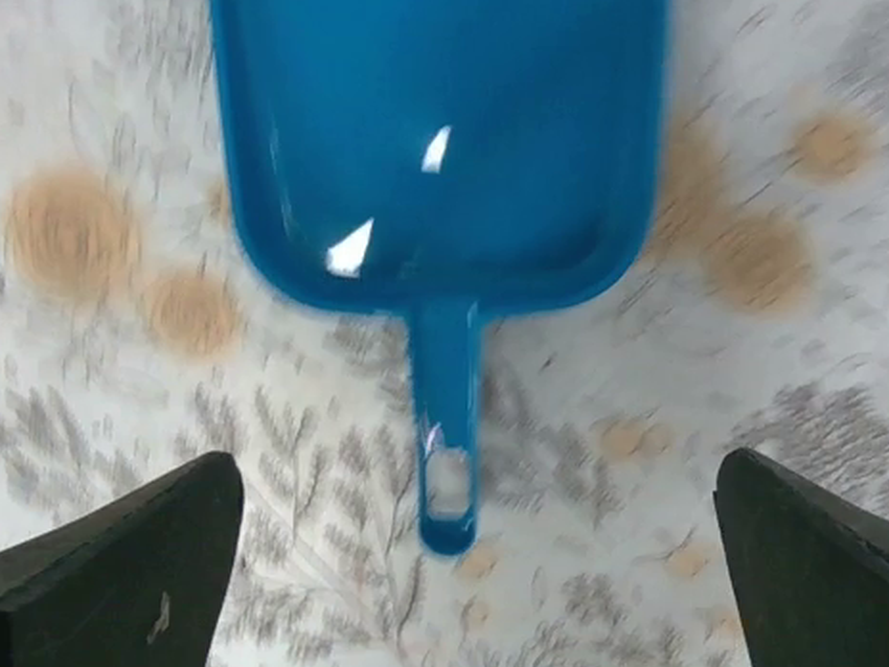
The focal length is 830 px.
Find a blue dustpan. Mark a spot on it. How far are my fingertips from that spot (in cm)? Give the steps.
Where the fingertips would meet: at (476, 470), depth ≈ 14.9 cm
Blue dustpan: at (441, 33), depth ≈ 23.4 cm
Forward = object depth − fingertip depth = 23.4 − 14.9 = 8.5 cm
Right of the fingertips ≈ -1.0 cm
Down from the fingertips ≈ -11.3 cm
Total distance = √(forward² + right² + down²) = √(8.5² + (-1.0)² + (-11.3)²) = 14.2 cm
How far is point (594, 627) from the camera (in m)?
0.28
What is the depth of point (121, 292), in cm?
25.3
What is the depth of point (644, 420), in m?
0.26
